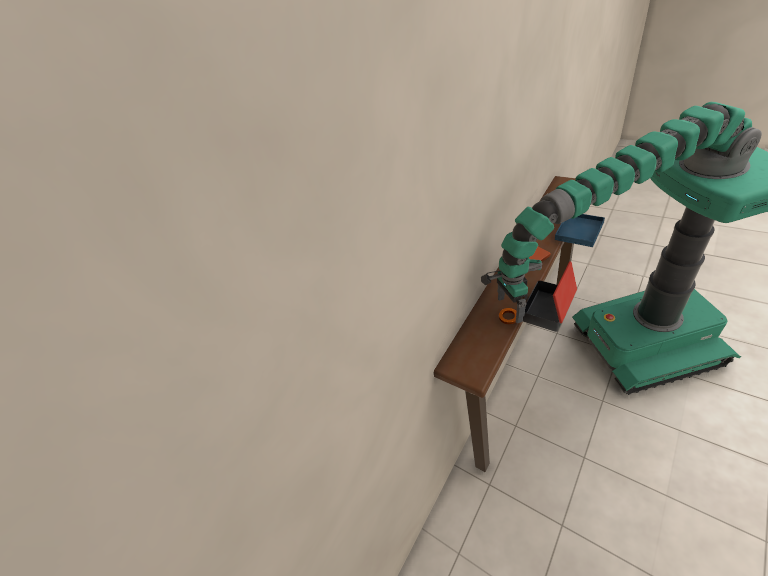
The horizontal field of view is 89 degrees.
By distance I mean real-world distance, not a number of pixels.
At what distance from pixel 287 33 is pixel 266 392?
1.731ft

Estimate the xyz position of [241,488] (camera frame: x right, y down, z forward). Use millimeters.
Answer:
(-243, 341, 665)

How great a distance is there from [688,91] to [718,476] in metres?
2.737

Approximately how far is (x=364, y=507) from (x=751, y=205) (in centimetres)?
144.9

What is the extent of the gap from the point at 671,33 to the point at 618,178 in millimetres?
2583

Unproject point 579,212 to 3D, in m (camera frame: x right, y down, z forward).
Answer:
(0.555, -0.214, 1.109)

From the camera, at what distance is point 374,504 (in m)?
1.154

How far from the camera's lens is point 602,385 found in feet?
6.217

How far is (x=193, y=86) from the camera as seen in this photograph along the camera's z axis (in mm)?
427

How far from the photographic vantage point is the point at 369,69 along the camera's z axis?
0.641 metres

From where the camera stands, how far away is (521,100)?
4.041ft

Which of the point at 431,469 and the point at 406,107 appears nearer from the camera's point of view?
the point at 406,107

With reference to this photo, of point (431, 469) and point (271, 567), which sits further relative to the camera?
point (431, 469)

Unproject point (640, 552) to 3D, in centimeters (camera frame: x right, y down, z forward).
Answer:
(94.1, 97.0, 143.2)

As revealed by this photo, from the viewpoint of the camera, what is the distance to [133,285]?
0.432 meters

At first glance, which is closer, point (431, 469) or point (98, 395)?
point (98, 395)

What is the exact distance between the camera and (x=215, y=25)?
0.428 meters

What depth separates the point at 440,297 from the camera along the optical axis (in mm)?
1134

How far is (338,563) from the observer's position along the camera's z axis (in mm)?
1062

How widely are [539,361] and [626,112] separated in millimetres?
2446

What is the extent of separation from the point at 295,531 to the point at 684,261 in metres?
1.647

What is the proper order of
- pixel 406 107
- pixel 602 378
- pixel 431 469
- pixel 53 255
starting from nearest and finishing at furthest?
pixel 53 255 < pixel 406 107 < pixel 431 469 < pixel 602 378

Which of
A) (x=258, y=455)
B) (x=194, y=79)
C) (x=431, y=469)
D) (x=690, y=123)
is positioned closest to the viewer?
(x=194, y=79)
